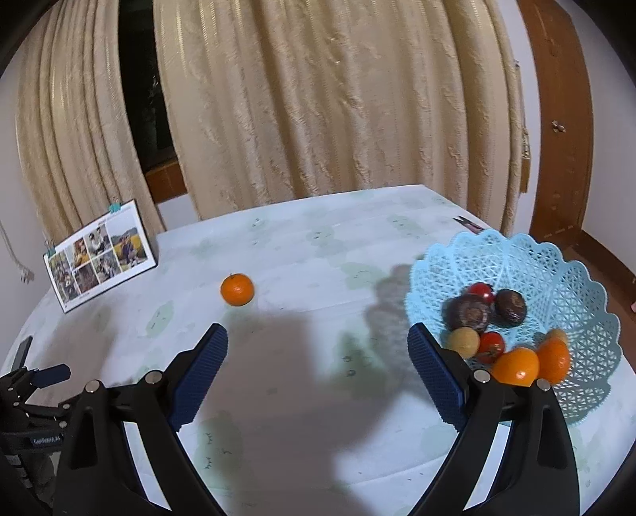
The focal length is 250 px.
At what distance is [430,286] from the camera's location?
0.650 ft

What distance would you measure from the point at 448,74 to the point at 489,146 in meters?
0.283

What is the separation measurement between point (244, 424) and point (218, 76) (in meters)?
0.718

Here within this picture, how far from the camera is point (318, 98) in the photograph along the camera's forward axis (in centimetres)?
60.3

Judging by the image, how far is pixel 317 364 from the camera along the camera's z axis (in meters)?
0.191

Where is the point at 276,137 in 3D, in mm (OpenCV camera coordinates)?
(-116, -366, 660)

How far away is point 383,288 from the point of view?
257mm

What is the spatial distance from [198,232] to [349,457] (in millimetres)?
476

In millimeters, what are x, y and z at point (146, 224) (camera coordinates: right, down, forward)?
(-547, -116, 649)

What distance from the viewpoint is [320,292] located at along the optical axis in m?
0.271

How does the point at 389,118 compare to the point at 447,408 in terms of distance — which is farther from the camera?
the point at 389,118

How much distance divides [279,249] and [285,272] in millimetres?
63

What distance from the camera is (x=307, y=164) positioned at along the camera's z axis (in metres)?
0.609

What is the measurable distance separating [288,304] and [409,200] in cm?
33.0

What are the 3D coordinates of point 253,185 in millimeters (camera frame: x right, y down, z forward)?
(-162, -196, 613)

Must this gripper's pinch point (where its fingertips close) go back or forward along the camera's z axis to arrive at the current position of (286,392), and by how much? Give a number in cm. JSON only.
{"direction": "forward", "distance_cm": 4.3}

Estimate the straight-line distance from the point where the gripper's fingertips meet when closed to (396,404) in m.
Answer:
0.091

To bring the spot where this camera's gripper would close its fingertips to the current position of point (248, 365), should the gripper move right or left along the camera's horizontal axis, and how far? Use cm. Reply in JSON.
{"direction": "left", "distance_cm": 6.1}

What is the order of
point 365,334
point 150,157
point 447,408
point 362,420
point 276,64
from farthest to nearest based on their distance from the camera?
point 150,157 → point 276,64 → point 365,334 → point 362,420 → point 447,408

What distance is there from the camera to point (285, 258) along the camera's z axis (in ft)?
1.130

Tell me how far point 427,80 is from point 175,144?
0.753m

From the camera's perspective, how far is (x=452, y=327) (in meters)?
0.174

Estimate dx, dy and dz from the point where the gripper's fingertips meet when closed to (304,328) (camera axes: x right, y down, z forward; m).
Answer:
(-0.011, 0.029, 0.100)

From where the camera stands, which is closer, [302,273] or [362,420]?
[362,420]

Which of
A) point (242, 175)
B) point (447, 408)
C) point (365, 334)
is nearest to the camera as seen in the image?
point (447, 408)

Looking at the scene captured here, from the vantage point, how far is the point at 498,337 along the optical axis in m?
0.142

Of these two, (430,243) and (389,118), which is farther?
(389,118)
